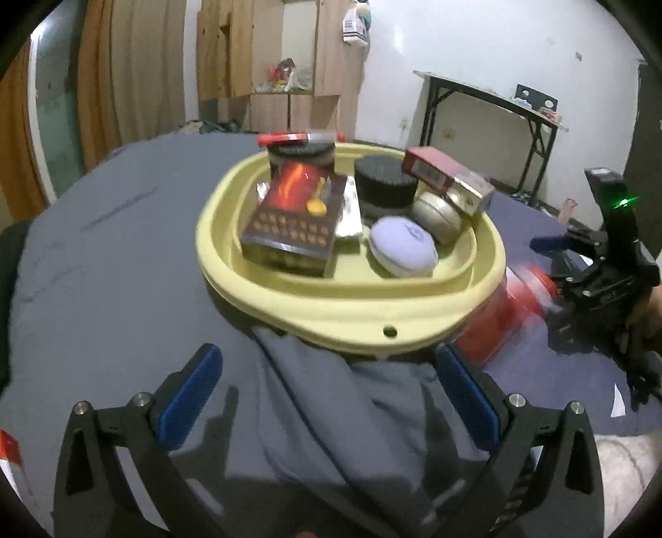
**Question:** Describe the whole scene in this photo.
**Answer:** A pale yellow container holding small boxes and round items sits on a surface covered with grey cloth, with two blue-padded gripper jaws in the foreground. Another black device with a green light is at the right, near a blurry red and clear object. Behind are a white wall, a black-framed table, wooden shelving and curtains.

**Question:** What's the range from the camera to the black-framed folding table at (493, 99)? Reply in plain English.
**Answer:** 108.1 cm from the camera.

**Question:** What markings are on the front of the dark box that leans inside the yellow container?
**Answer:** It has a glowing red and orange design at the top, with a round orange spot and small light markings below it.

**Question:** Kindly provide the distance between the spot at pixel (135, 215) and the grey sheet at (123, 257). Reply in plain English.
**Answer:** I get 8.2 cm.

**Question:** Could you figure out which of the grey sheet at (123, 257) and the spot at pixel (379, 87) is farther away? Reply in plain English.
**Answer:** The spot at pixel (379, 87) is further.

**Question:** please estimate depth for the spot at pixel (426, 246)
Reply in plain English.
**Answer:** I'd estimate 20.9 cm.

